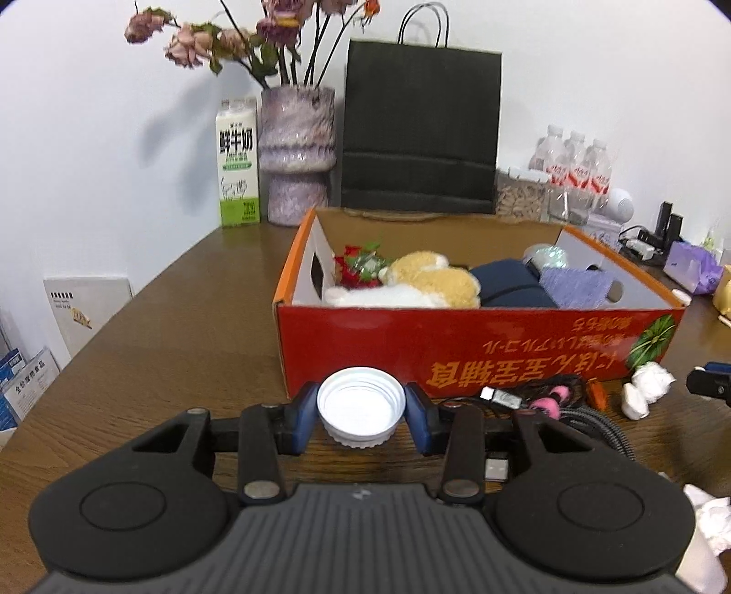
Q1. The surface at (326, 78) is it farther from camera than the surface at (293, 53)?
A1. yes

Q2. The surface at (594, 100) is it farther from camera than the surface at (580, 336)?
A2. yes

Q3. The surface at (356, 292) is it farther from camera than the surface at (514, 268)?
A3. no

